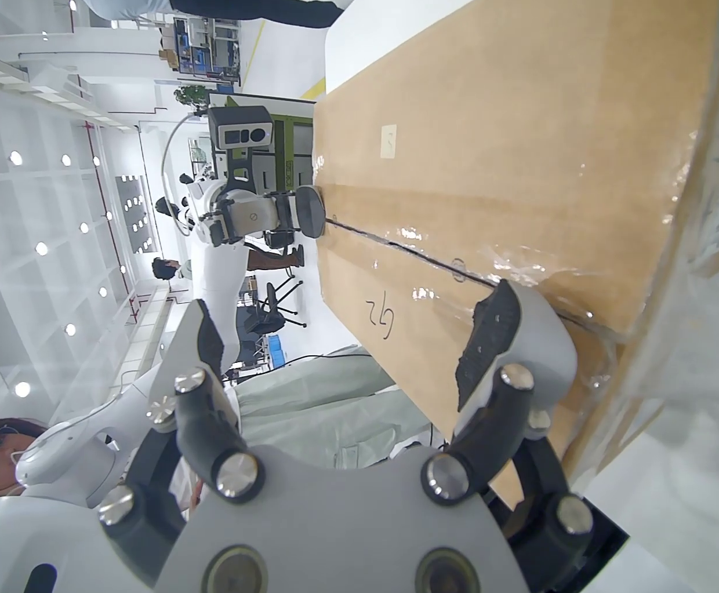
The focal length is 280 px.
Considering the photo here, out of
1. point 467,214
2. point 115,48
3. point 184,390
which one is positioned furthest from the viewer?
point 115,48

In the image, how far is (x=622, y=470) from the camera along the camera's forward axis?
23.3 centimetres

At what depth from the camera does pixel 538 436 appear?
2.98 inches

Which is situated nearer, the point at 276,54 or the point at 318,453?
the point at 318,453

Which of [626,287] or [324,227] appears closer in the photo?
[626,287]

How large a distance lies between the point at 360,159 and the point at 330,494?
0.718 feet

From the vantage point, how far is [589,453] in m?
0.11

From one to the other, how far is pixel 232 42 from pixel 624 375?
230.78 inches

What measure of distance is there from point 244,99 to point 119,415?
5.182ft

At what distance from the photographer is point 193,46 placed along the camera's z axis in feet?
12.54

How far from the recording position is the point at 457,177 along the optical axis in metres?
0.14

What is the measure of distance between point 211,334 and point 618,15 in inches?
6.56

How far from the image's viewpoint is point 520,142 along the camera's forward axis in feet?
0.33

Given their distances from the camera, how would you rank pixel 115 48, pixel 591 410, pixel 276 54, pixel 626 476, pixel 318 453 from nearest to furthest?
pixel 591 410
pixel 626 476
pixel 318 453
pixel 276 54
pixel 115 48

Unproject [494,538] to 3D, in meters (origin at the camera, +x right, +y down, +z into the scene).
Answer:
(0.024, 0.043, 0.047)

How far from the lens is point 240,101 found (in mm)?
1366

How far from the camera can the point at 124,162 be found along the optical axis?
5025 mm

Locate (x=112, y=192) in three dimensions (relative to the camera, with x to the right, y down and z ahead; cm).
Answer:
(-486.9, -203.7, 501.8)

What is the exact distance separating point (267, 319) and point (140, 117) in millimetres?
5008

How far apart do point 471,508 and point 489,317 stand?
0.191 feet

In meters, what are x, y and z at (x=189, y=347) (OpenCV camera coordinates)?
(-0.057, 0.017, 0.091)

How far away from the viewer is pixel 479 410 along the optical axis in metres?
0.07
